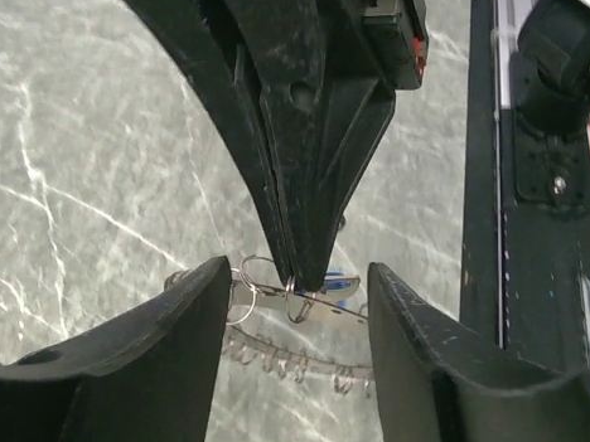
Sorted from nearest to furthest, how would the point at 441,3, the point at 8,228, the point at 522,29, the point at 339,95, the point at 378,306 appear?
the point at 378,306
the point at 339,95
the point at 522,29
the point at 8,228
the point at 441,3

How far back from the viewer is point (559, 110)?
43.5cm

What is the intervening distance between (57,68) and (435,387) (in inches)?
25.48

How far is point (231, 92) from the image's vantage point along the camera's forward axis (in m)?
0.137

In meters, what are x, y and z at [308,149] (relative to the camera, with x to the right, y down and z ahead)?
(0.004, -0.021, 0.141)

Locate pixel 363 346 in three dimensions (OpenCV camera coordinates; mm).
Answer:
(55, 101, 394)

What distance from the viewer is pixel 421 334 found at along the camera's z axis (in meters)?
0.090

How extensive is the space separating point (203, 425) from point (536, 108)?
44.5cm

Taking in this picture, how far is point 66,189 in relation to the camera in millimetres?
503

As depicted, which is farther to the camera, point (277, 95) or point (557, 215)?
point (557, 215)

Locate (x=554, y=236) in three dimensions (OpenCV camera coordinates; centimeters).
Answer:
(22.7, 1.3, 42.2)

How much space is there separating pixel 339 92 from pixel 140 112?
1.415 ft

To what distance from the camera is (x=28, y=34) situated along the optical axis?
0.637 meters

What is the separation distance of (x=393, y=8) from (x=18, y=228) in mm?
459

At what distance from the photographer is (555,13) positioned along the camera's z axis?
1.215ft

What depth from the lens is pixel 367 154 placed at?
7.19 inches

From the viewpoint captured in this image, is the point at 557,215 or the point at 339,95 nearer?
the point at 339,95

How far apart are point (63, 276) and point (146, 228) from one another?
83mm

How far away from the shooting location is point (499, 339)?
38.7cm

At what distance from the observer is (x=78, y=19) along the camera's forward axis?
0.644 m

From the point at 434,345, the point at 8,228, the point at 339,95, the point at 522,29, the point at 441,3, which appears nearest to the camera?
the point at 434,345

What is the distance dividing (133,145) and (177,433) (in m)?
0.467
